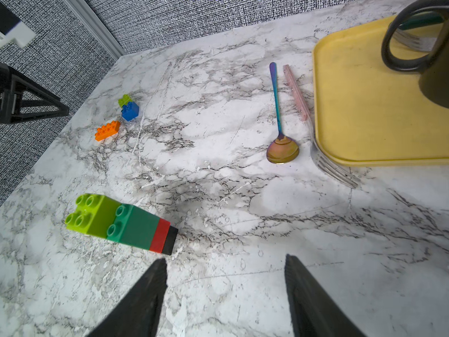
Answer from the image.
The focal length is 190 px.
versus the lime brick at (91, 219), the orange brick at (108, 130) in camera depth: farther
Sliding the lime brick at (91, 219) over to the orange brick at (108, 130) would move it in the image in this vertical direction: up.
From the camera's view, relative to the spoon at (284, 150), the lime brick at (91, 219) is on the left.
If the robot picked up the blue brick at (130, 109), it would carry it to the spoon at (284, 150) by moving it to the right in the frame.
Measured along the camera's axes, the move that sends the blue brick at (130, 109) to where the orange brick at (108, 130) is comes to 2.4in to the left, 1.8in down and 0.4in forward.
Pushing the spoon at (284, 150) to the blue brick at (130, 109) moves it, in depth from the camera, farther
